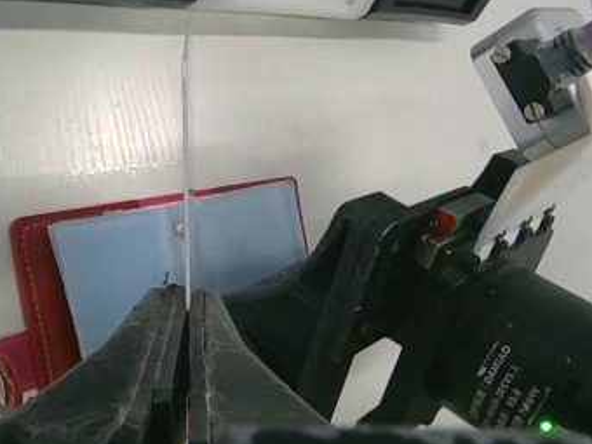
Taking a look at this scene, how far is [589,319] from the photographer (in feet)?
0.723

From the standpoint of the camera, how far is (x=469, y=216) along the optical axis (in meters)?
0.216

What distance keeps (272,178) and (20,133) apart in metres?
0.135

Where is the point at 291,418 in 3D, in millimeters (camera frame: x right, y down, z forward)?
(-1, 22, 78)

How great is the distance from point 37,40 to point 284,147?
0.140 m

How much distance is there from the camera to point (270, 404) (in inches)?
3.24

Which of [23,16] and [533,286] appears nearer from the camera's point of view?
[533,286]

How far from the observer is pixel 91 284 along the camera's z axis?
25.5 centimetres

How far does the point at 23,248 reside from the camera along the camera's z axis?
240mm

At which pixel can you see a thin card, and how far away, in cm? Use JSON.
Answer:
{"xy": [185, 129], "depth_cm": 30.7}

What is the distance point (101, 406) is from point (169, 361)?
0.061 ft

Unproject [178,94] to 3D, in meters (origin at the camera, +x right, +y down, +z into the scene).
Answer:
(-0.054, -0.058, 0.306)

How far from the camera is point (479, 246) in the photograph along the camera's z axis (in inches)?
8.69

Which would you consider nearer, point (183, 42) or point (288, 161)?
point (183, 42)

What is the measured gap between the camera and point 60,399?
0.081 meters

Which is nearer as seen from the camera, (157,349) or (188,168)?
(157,349)

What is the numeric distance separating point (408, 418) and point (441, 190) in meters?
0.252

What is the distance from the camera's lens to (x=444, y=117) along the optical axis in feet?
1.561
